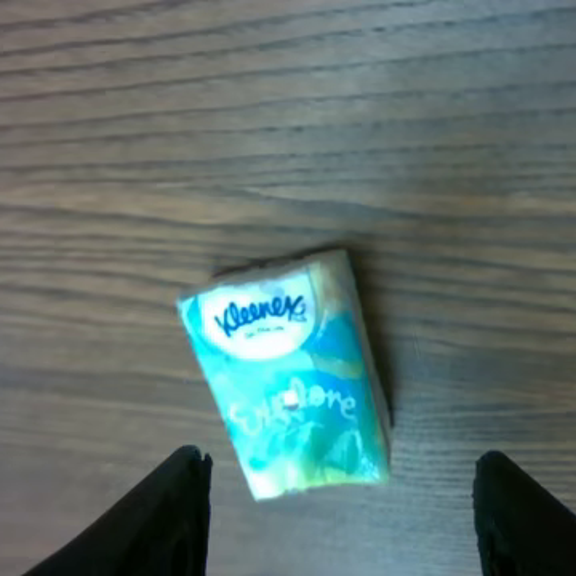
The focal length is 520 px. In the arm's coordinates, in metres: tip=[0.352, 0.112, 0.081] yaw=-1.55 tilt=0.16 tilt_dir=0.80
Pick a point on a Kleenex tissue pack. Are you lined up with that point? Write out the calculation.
Kleenex tissue pack: pixel (274, 325)
Spot straight below the gripper: (388, 310)
Offset right in the image ~ -0.033 m
Offset up in the image ~ 0.004 m
Image right, in the arm's axes = (cos(yaw), sin(yaw)) = (cos(-1.55), sin(-1.55)) = (0.021, -1.000)
Image up, in the arm's axes = (-sin(yaw), cos(yaw)) = (1.000, 0.021)
Move = offset right * image right + offset up * image up = -0.033 * (0.021, -1.000) + 0.004 * (1.000, 0.021) = (0.003, 0.033) m
Goal = tip + move = (0.352, 0.112) + (0.003, 0.033) = (0.355, 0.145) m
Length of the move = sqrt(0.003**2 + 0.033**2) = 0.033 m
Lined up (within 0.02 m)? 0.033 >= 0.02, so no
